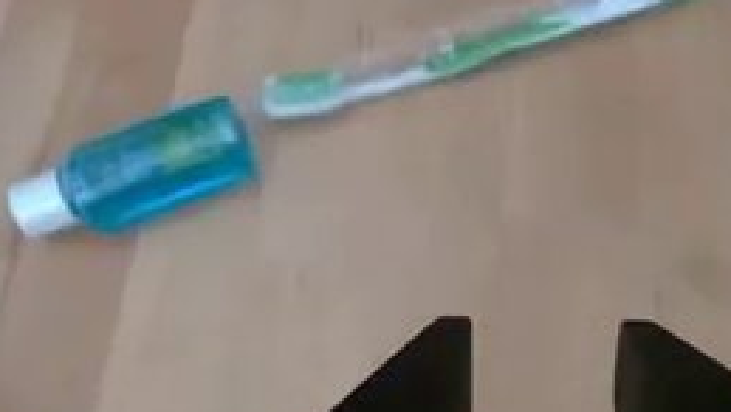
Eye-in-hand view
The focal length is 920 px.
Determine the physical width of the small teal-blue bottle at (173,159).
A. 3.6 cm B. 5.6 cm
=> A. 3.6 cm
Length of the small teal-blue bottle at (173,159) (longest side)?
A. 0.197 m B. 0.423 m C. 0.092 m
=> C. 0.092 m
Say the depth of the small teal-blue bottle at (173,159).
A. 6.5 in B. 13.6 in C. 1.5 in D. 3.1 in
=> B. 13.6 in
